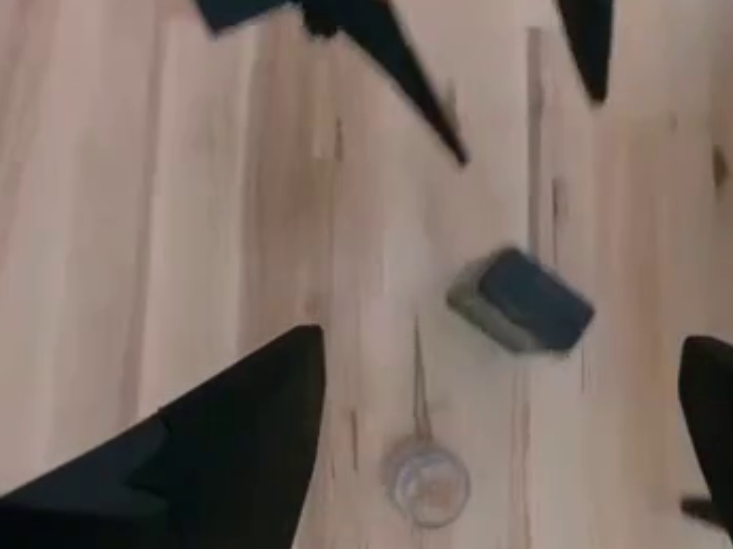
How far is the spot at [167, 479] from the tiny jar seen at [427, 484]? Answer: Approximately 11.7 inches.
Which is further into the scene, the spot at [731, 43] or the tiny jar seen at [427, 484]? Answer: The spot at [731, 43].
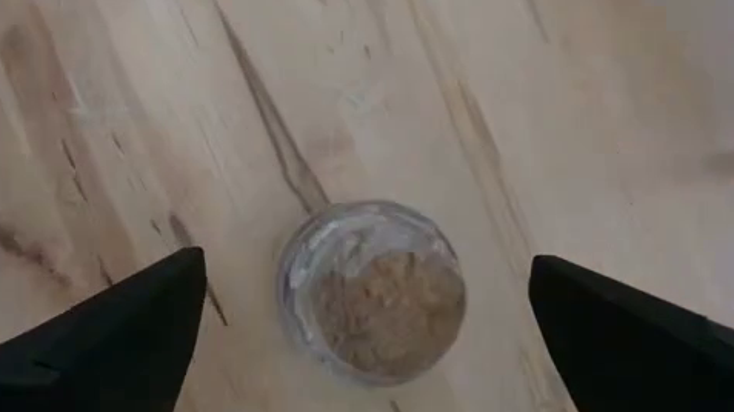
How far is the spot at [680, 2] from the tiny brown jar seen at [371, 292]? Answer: Approximately 7.2 inches.
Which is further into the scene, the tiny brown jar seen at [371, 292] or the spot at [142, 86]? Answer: The spot at [142, 86].
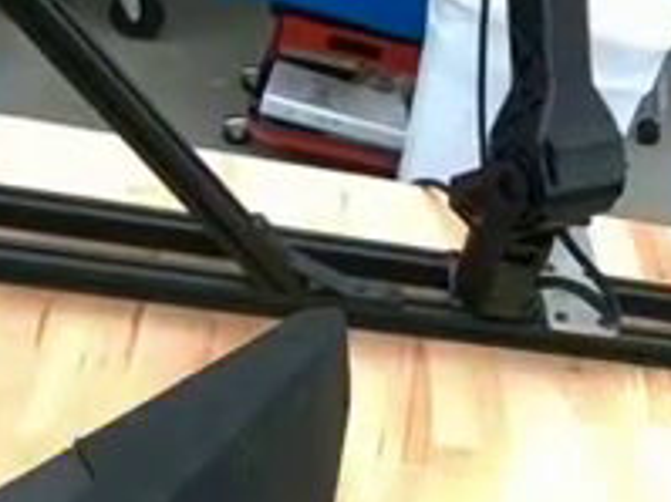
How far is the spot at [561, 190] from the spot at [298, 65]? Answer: Approximately 71.2 inches.
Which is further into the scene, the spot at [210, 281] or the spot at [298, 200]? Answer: The spot at [298, 200].
